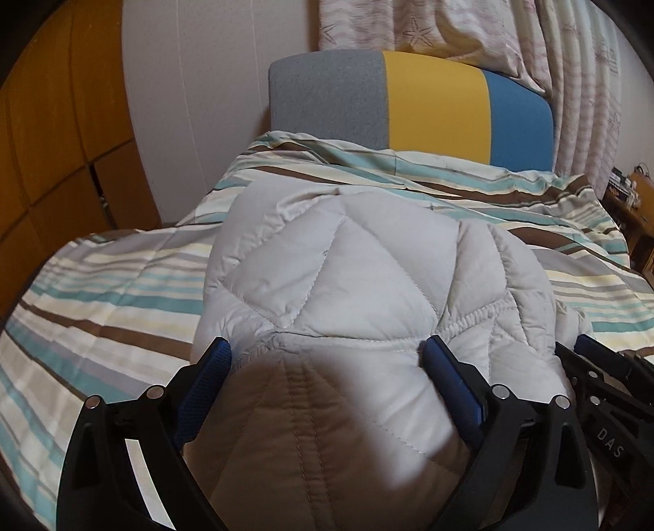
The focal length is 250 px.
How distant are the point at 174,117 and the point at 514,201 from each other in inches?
61.36

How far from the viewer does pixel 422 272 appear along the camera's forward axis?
0.390 ft

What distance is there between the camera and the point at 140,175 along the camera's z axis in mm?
1126

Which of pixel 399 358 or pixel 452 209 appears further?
pixel 452 209

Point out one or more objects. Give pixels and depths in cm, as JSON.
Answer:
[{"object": "pale grey quilted puffer jacket", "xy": [339, 278], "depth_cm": 10.9}]

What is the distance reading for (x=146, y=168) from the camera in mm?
1161

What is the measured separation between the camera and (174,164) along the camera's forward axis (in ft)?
3.77

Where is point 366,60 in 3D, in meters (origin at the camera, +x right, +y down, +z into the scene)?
(0.126, -0.695, 0.600)

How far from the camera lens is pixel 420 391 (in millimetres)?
80

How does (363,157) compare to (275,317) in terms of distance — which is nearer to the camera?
(275,317)

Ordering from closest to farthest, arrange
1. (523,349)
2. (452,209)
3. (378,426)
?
(378,426), (523,349), (452,209)

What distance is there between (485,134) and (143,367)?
1.04 m

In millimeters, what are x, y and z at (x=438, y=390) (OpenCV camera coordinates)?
(42, 44, 82)

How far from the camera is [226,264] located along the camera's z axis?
13.5cm

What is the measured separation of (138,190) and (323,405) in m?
1.63

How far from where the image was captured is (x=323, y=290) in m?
0.11

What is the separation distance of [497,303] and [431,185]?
652 mm

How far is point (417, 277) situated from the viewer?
0.12 meters
